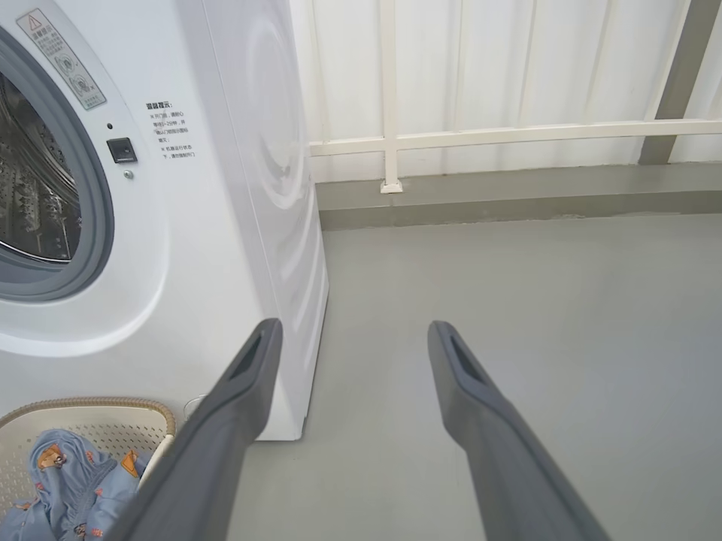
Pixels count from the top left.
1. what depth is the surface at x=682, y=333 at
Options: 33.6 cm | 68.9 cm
68.9 cm
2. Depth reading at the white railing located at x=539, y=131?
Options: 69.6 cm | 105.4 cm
105.4 cm
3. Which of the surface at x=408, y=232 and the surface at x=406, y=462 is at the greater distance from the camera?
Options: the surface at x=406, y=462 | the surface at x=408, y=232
the surface at x=408, y=232
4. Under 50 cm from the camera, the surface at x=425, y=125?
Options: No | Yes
No
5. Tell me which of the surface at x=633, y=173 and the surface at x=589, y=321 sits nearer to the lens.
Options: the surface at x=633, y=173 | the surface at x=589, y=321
the surface at x=589, y=321
